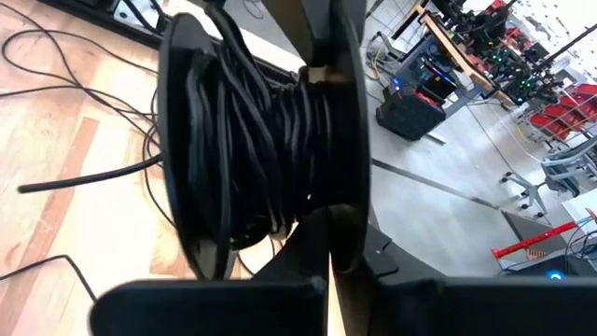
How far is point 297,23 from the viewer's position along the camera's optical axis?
7.2 cm

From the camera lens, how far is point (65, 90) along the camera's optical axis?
1.038 feet

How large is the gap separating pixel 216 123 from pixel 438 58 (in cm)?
343.5

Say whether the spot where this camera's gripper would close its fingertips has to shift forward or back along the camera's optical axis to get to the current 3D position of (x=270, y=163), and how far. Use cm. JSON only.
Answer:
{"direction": "back", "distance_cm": 2.6}

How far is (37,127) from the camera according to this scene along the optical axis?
0.918 feet

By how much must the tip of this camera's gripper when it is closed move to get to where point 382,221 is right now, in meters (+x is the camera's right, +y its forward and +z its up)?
(0.516, 1.744, -0.329)

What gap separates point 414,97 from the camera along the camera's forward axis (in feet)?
8.231

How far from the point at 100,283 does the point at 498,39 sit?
373.7 centimetres

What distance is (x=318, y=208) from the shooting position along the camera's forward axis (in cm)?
9.1

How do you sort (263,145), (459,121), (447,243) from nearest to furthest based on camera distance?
(263,145) → (447,243) → (459,121)

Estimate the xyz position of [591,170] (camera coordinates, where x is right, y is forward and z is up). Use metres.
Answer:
(3.317, 3.351, -0.058)

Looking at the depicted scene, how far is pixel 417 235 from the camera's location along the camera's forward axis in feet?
6.473

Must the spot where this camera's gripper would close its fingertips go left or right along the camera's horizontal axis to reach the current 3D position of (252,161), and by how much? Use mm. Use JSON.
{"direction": "left", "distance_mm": 23}

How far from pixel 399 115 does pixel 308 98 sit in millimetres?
2738

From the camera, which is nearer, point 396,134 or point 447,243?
point 447,243

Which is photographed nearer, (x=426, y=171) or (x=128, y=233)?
(x=128, y=233)

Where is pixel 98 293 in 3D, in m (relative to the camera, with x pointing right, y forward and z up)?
(-0.156, 0.234, -0.101)

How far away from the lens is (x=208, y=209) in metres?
0.080

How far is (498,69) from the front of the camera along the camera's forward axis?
2.876 meters

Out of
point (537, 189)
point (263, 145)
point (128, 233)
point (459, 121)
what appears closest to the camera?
point (263, 145)

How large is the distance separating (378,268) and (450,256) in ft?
7.627

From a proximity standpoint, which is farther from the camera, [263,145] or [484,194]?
[484,194]

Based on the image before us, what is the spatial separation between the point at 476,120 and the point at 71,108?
16.769ft

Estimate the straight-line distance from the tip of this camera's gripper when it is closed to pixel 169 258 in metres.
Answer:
0.224

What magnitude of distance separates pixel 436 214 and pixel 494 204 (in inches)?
48.88

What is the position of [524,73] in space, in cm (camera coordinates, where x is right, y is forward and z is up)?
(219.6, 287.1, 88.0)

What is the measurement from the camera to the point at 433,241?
6.676 ft
